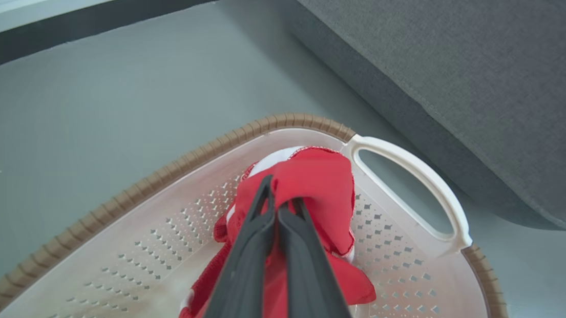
the grey seat at column 458, row 56 depth estimate: 0.244 meters
the spot at column 443, row 245 depth (from camera): 0.183 meters
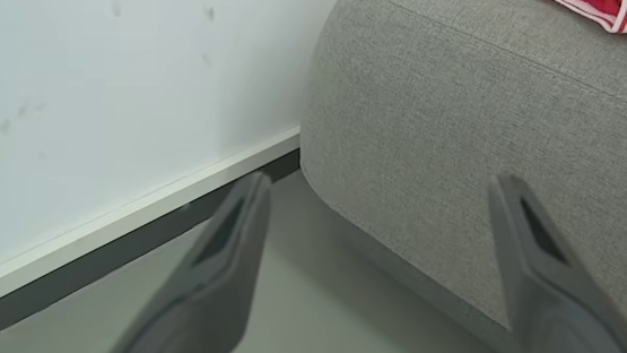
the spot at column 493, row 53 depth estimate: 0.385 meters
the spot at column 510, row 40 depth (from camera): 0.382 meters
